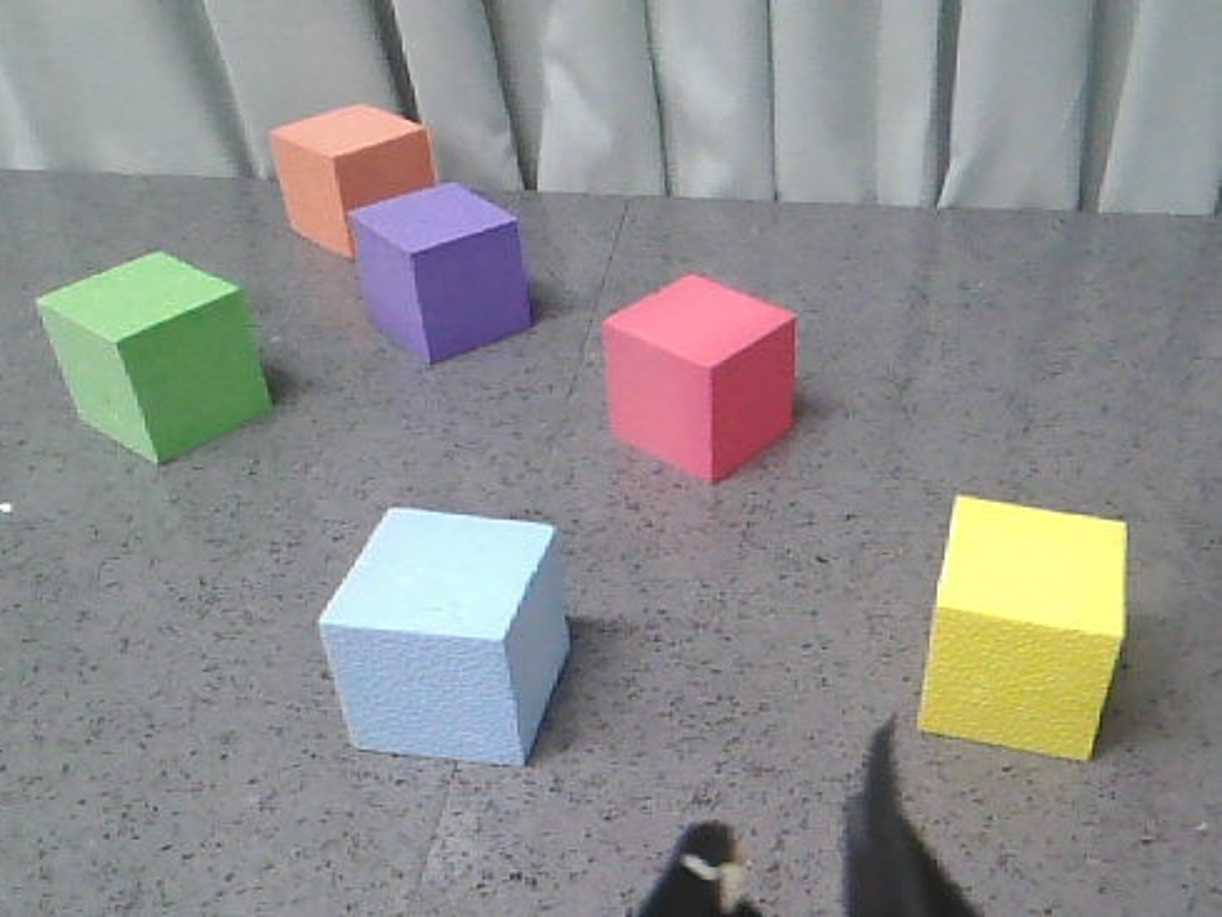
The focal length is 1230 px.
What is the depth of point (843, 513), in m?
0.532
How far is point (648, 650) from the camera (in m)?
0.462
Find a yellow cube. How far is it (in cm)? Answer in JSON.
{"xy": [1028, 623], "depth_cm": 39.1}
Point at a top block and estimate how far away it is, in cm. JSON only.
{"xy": [351, 156], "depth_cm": 66.5}
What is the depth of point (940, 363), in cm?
63.2
